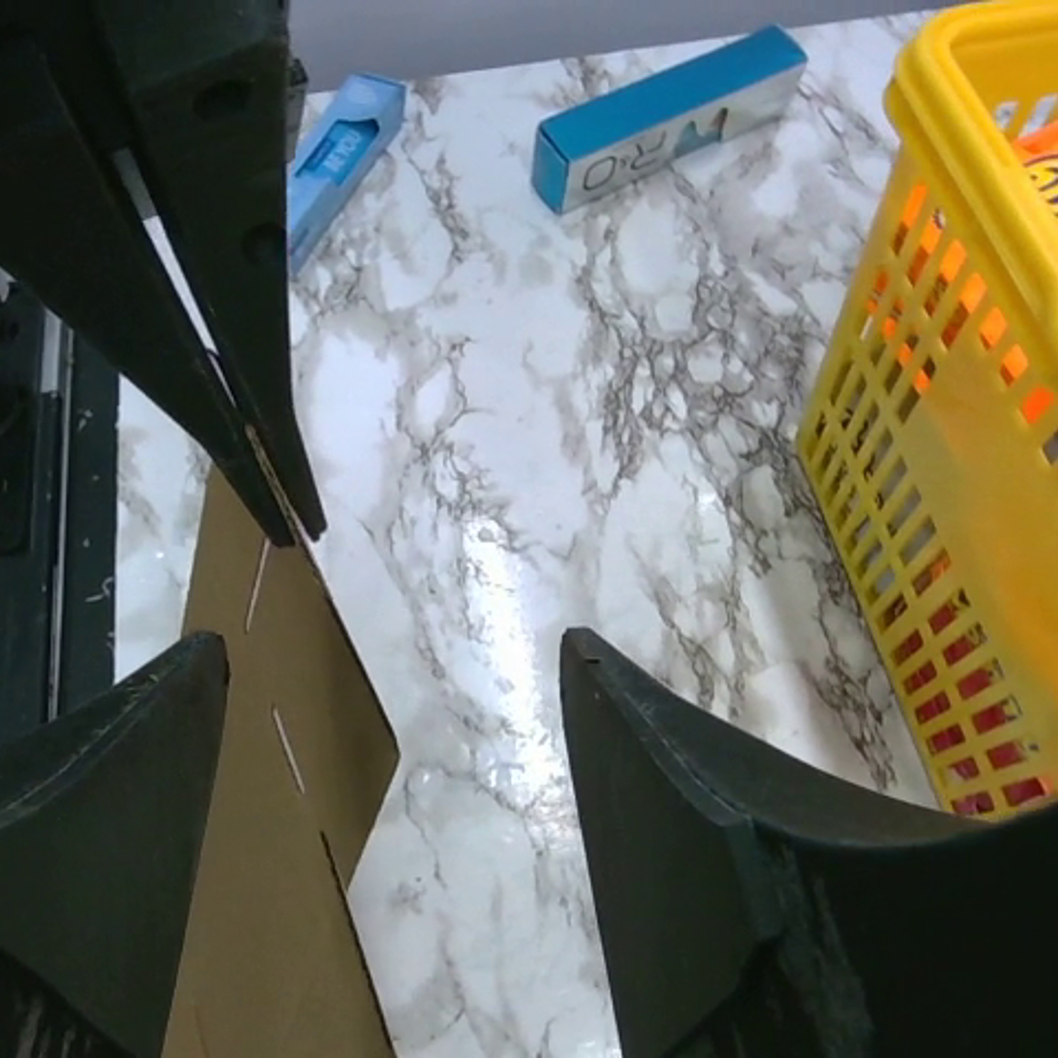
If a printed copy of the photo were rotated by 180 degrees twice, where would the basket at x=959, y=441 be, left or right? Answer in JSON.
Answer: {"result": "right"}
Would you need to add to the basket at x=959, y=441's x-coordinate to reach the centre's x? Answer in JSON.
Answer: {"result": "no"}
